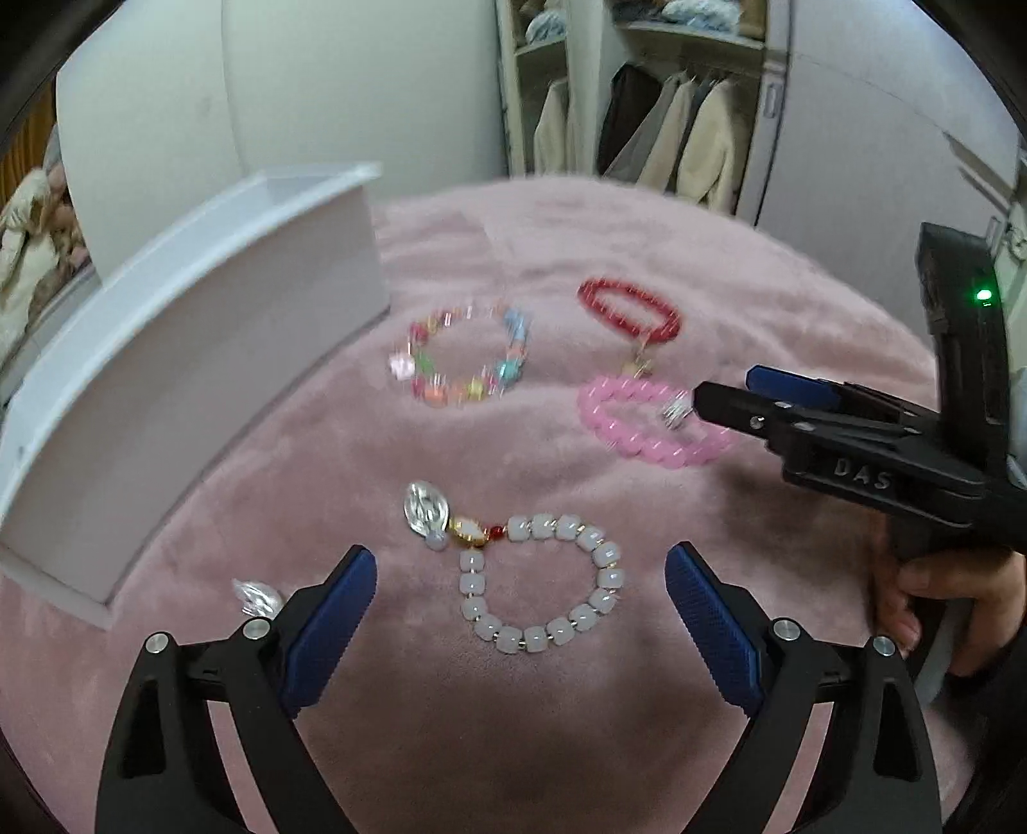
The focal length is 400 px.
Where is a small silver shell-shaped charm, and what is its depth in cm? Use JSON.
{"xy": [425, 508], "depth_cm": 16.3}
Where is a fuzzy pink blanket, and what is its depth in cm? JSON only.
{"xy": [433, 731], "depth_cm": 11.3}
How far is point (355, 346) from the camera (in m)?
0.22
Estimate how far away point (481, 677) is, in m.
0.13
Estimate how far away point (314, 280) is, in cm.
17.7
